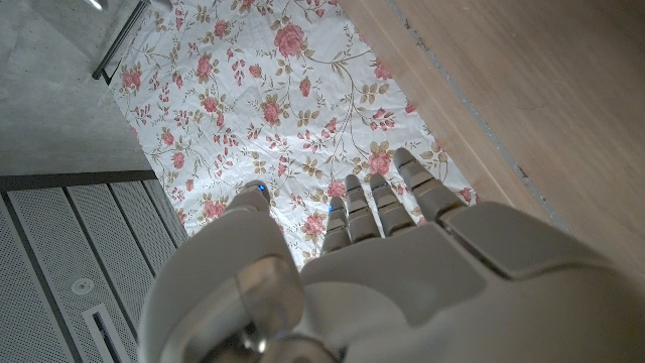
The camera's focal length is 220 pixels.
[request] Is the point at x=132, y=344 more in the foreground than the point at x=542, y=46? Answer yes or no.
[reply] No
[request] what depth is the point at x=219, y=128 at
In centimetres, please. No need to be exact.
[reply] About 72 centimeters from the camera.
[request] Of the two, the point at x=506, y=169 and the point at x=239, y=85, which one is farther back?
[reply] I'd go with the point at x=239, y=85.
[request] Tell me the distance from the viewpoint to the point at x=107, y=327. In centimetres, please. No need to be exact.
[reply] Depth: 105 centimeters.
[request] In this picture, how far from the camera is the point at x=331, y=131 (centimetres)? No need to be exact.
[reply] I'd say 59 centimeters.
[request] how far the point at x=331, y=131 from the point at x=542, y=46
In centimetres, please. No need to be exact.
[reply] Looks like 48 centimeters.
